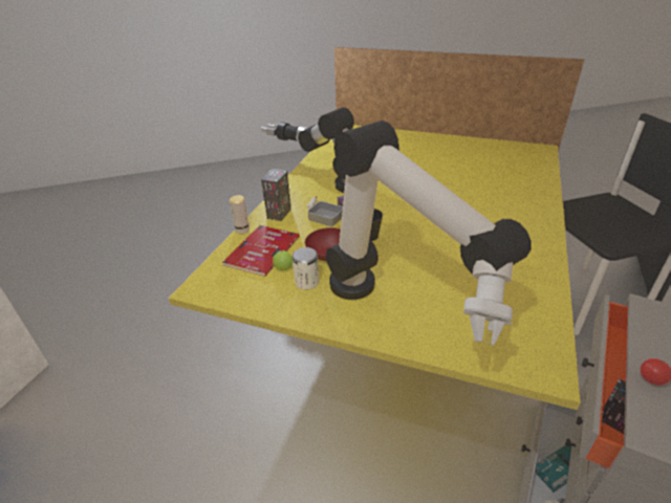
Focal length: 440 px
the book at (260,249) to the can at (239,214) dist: 0.16 m.
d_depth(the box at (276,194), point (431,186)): 0.61 m.
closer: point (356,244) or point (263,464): Point (356,244).
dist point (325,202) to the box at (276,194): 0.20 m.
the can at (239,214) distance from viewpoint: 1.55 m.
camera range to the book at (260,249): 1.50 m.
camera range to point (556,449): 1.59 m.
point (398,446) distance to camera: 1.63 m.
